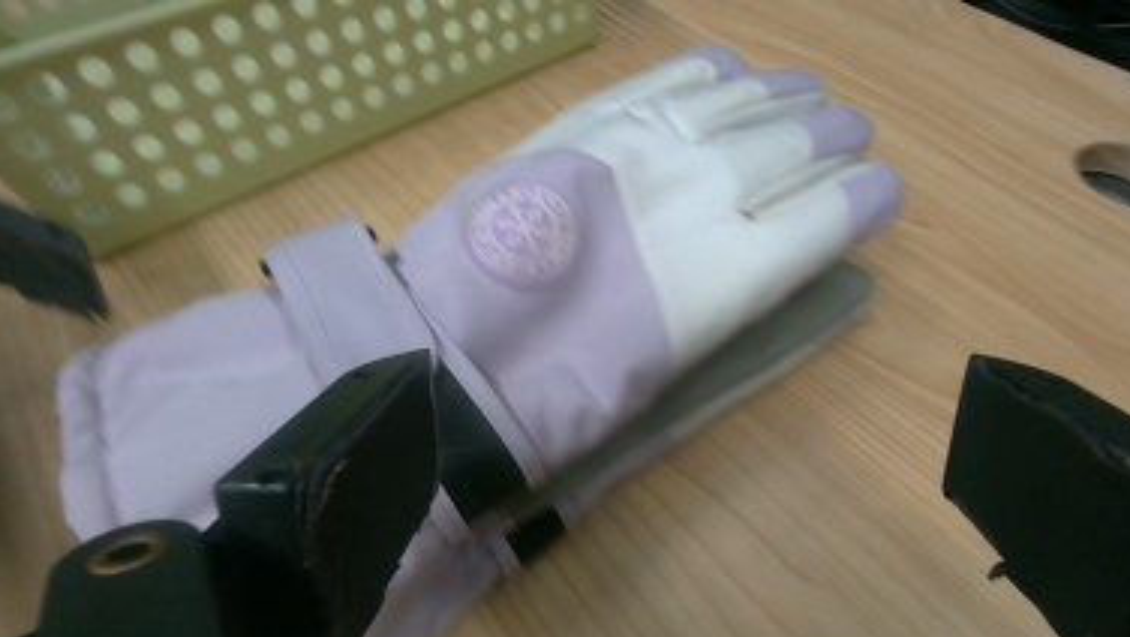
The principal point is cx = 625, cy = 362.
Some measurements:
Tell me the x, y and z of the glove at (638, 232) as seen from the camera, in m, with x right, y up, z backward.
Answer: 0.004, 0.035, -0.178
Camera-frame coordinates of the round lilac rubber badge (x right, y up, z backward), in m?
Answer: -0.027, 0.031, -0.164
